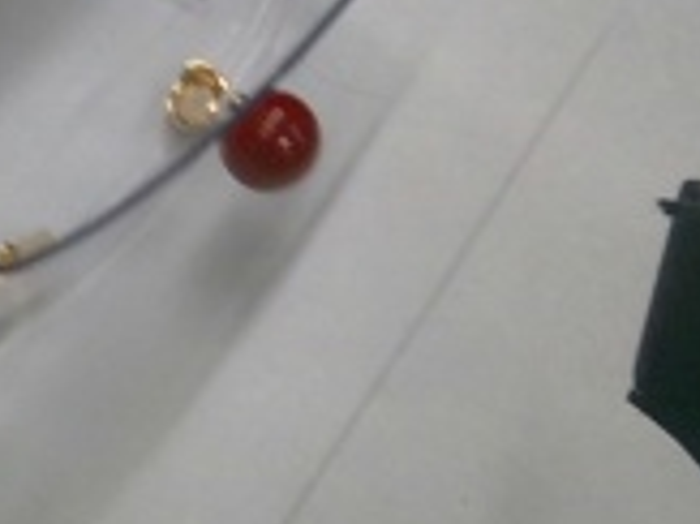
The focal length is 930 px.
est. distance the surface at (289, 281) to the small red knob at (272, 139) = 36 millimetres.
the surface at (380, 294) distance from lens = 187 millimetres.
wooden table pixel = Not in frame.
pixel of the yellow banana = Not in this picture.
